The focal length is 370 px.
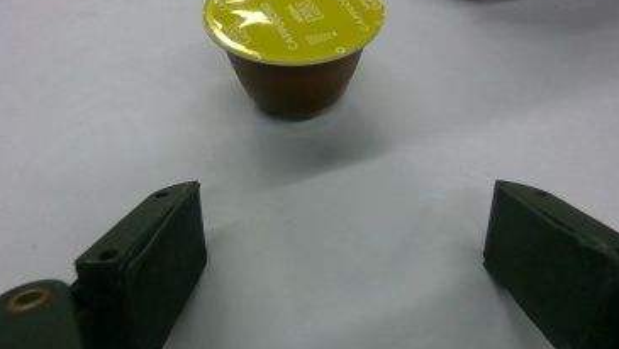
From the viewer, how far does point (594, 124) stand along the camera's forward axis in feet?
0.434

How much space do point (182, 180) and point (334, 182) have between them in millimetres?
49

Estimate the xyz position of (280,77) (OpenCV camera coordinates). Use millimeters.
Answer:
(-8, -28, 106)

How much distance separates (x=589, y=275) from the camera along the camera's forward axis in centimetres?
6.1

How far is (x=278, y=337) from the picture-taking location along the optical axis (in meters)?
0.092

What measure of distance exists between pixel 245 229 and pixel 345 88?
0.060m

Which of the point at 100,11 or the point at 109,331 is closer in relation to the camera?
the point at 109,331

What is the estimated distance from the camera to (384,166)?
0.121 meters

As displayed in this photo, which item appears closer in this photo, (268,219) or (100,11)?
(268,219)

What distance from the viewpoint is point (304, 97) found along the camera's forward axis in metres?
0.117

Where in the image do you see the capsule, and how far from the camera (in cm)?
[294,44], 10.0 cm

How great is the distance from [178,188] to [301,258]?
0.130ft

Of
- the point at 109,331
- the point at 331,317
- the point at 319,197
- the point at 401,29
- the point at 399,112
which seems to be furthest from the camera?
the point at 401,29

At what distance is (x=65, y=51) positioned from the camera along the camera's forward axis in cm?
15.5

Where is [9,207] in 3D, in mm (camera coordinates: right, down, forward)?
(-91, 10, 113)

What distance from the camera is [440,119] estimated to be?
0.133 meters

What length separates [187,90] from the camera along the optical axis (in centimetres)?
14.2

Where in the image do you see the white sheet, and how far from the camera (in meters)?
[61,126], 0.132 meters

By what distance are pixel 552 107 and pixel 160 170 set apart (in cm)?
14.4
